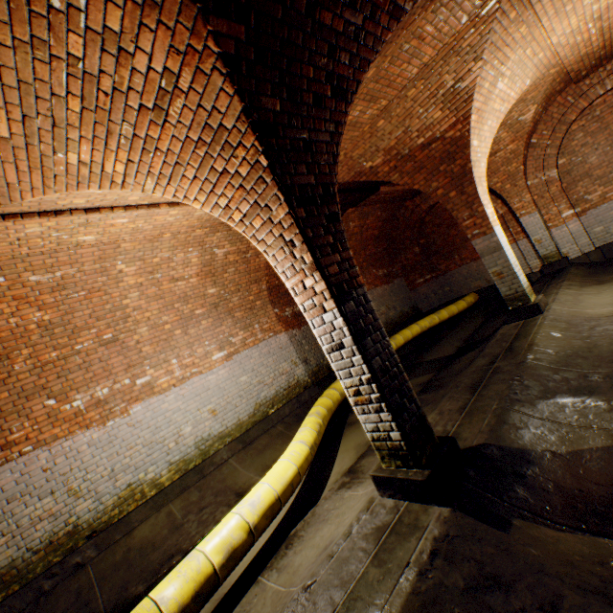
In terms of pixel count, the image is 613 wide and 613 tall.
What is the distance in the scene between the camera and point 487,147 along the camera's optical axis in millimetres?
6242

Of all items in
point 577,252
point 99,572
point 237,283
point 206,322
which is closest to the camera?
point 99,572

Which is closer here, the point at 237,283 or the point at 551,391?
the point at 551,391

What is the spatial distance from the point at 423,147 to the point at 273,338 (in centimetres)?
546

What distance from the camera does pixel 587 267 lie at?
8234 mm

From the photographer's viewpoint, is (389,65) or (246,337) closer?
(389,65)

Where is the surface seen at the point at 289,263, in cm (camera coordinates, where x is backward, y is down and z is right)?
(-289, -40, -16)

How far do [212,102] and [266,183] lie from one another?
67cm

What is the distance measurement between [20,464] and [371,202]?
31.7ft

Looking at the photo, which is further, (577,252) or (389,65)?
(577,252)

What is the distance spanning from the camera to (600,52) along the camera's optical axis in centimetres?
659

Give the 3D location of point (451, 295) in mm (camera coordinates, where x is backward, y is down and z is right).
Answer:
(-12438, -447, 5888)

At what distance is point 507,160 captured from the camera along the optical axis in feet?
28.8

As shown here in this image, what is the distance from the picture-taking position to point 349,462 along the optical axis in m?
4.88

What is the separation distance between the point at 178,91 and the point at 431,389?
573 cm

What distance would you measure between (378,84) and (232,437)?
6.96 m

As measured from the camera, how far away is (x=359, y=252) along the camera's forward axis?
36.6ft

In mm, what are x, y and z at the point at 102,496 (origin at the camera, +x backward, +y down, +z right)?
(-5125, 3179, -3419)

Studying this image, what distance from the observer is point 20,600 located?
4207 mm

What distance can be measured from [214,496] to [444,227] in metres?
11.5

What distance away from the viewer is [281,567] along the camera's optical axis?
10.3ft

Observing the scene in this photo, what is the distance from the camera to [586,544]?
200 cm

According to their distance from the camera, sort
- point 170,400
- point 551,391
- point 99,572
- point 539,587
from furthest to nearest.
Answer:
point 170,400 → point 99,572 → point 551,391 → point 539,587
